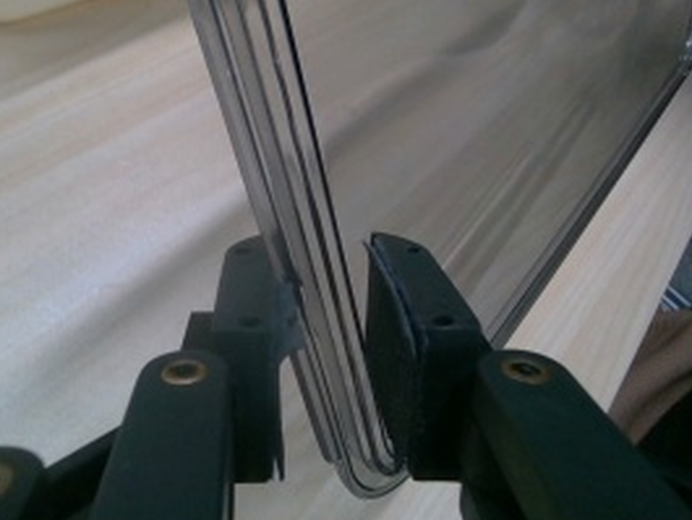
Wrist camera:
Taking depth into account, the spot at (58, 77) and the spot at (272, 181) are 6 inches apart.
The spot at (160, 335) and the spot at (322, 11) are 7 inches apart.
The spot at (322, 11) is at a depth of 11 inches.
From the viewpoint of this photo, the spot at (231, 178) is 8 inches away.
